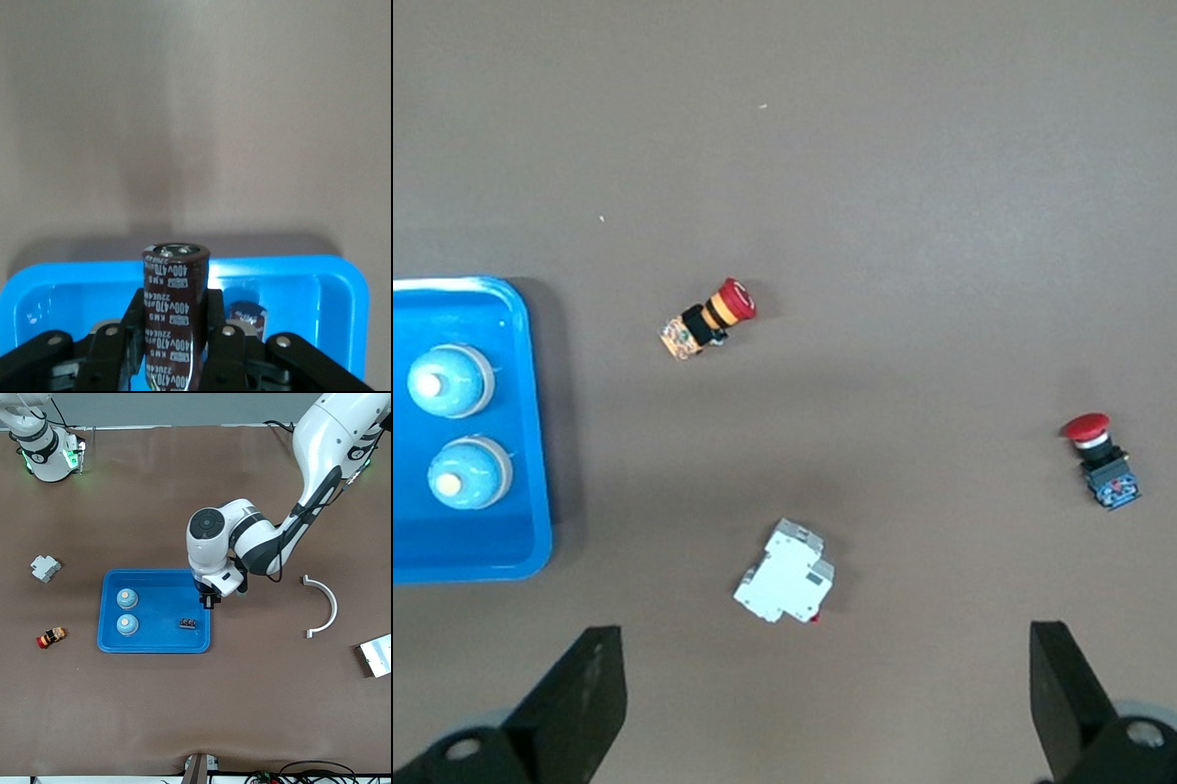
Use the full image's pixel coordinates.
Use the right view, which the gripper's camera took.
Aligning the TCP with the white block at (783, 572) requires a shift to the left.
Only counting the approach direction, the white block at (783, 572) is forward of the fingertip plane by 16 inches.
